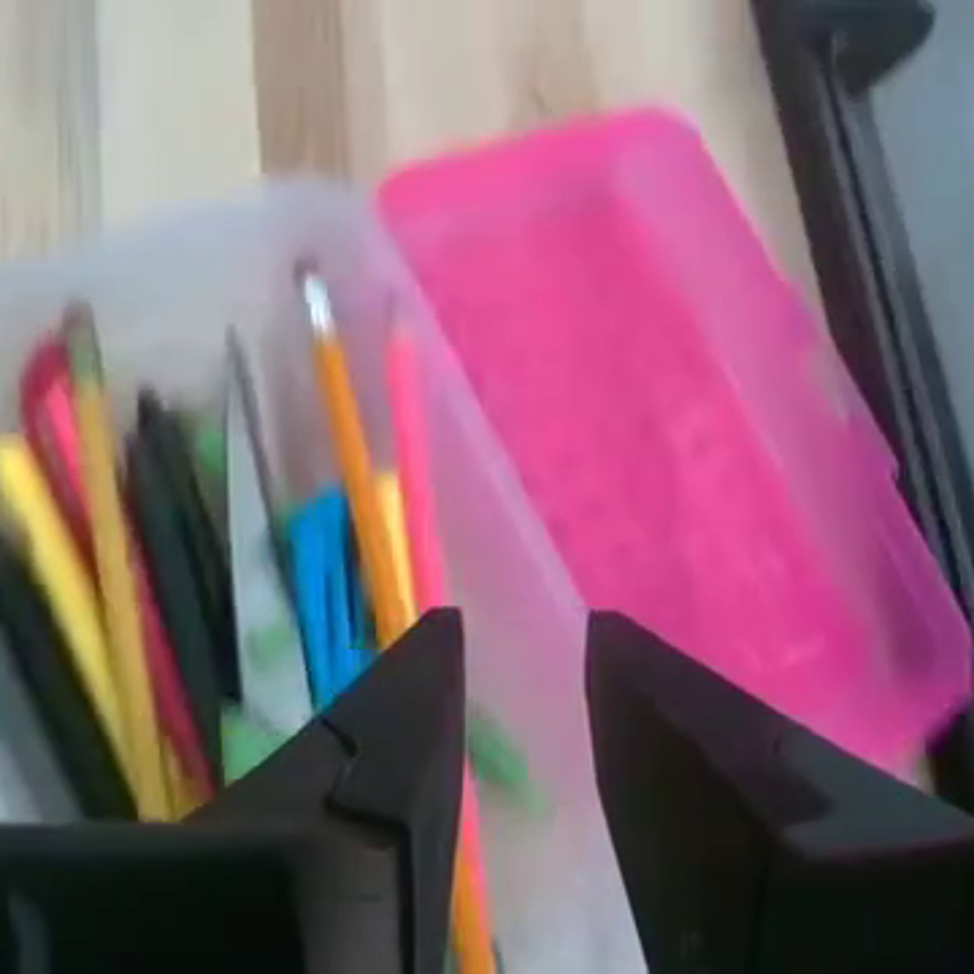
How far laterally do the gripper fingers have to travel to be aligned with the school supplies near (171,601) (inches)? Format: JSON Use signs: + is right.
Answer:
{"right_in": -2.7}
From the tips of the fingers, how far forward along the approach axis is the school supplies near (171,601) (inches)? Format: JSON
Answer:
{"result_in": 2.8}
